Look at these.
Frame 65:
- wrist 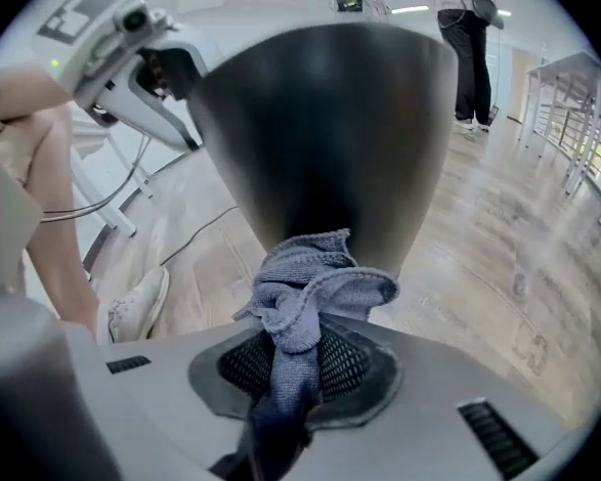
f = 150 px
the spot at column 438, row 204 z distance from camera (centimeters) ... 29
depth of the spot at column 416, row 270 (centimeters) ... 21
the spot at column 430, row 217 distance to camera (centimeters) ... 27
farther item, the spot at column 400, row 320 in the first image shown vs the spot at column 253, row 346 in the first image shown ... spot at column 400, row 320 in the first image shown
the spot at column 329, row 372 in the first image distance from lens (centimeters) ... 8
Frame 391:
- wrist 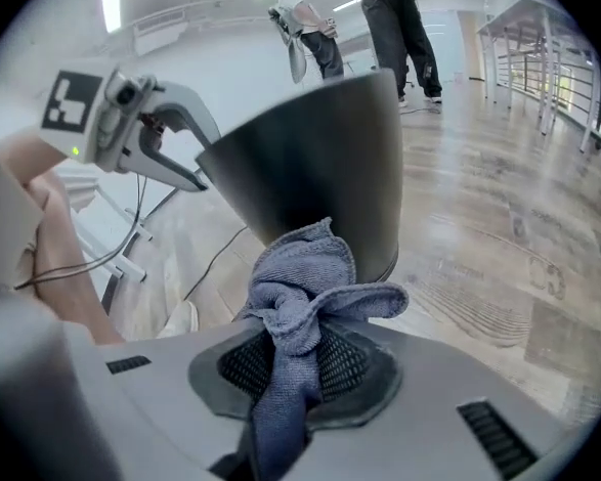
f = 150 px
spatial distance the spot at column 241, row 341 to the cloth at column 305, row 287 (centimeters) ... 5
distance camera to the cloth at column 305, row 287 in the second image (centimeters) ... 10
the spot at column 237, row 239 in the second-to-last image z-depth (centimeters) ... 36
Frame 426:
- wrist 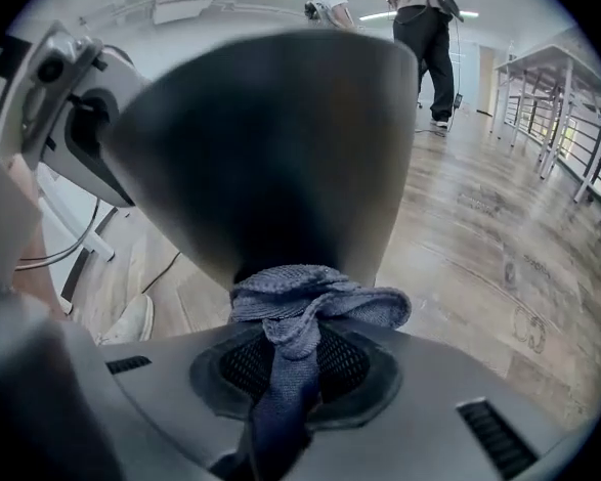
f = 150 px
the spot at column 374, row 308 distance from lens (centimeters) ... 9
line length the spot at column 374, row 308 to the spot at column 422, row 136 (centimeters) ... 110
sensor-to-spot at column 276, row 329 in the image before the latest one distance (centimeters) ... 8
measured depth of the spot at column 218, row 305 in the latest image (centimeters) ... 25
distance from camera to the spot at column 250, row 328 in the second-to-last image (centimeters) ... 8
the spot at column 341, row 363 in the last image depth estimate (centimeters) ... 7
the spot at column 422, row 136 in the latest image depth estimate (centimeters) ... 66
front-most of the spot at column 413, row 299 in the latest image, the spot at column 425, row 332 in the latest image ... spot at column 425, row 332 in the latest image
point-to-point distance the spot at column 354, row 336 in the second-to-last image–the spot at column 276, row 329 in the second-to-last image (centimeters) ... 4
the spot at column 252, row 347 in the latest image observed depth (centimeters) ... 7
